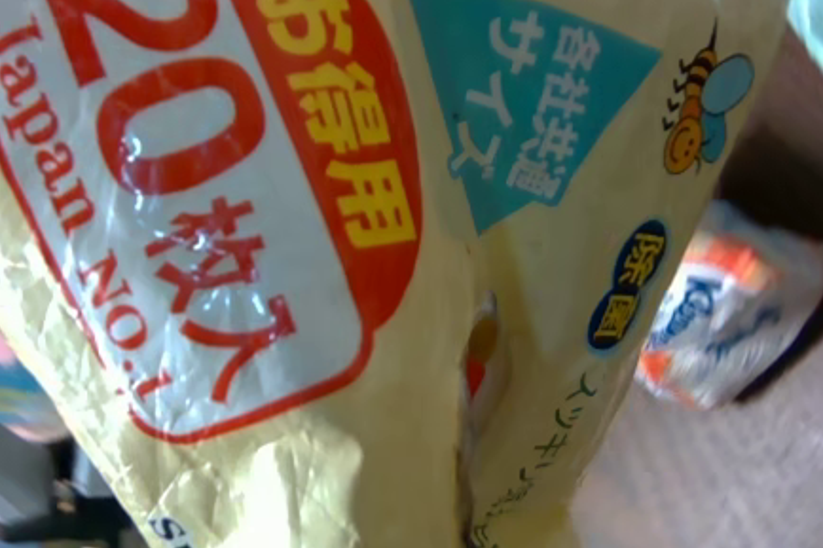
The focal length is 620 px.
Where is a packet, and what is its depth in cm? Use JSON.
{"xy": [759, 272], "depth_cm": 14.3}
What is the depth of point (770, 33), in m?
0.087
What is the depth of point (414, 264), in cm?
6.6
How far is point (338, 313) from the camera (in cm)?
6.4
